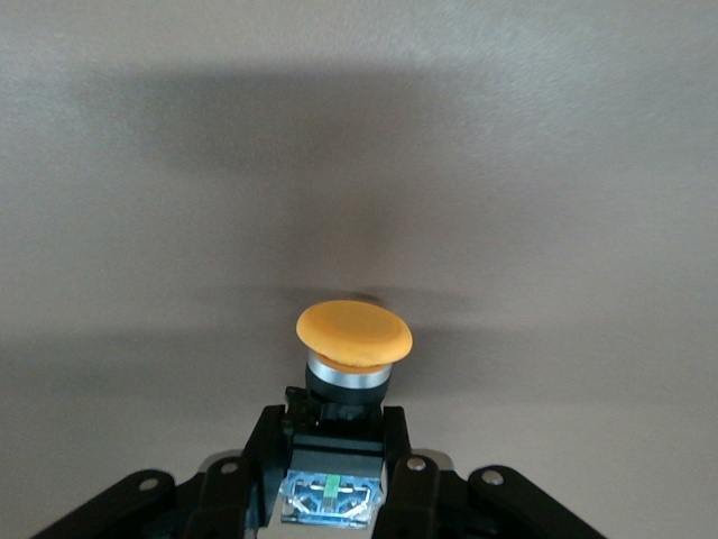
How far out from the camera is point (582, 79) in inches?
5.38

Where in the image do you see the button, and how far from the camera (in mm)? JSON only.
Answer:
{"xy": [353, 349], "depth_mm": 140}

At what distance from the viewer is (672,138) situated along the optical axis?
14.2cm

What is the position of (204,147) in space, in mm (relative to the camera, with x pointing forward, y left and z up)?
(149, 54, 43)

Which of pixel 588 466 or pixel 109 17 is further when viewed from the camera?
pixel 588 466

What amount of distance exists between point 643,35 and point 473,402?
5.64 inches

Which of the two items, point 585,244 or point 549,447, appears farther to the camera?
point 549,447

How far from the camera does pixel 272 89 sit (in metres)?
0.142

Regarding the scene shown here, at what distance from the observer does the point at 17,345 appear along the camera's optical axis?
183mm

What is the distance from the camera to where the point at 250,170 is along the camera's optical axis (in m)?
0.152

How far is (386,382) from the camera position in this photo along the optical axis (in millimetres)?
152

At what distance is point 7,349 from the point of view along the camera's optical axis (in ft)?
0.602

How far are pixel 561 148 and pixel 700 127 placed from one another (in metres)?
0.044

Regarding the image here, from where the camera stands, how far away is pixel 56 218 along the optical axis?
16.1cm

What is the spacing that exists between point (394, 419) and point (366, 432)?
0.011m

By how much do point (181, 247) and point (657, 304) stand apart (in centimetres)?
18.2

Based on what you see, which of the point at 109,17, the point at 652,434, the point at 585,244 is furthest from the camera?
the point at 652,434

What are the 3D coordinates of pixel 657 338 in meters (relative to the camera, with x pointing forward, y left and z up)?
(0.169, -0.117, -0.026)
